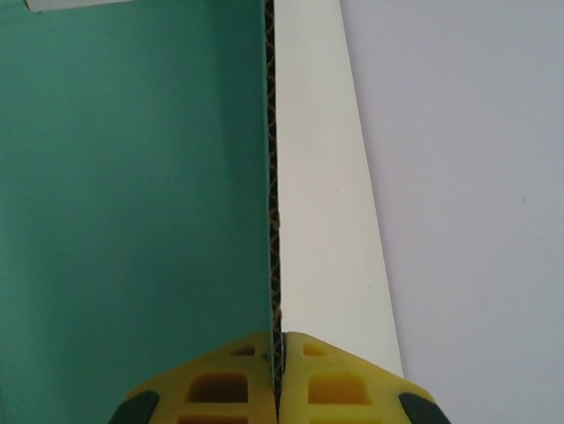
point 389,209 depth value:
50cm
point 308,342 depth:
8cm
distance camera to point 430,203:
47cm
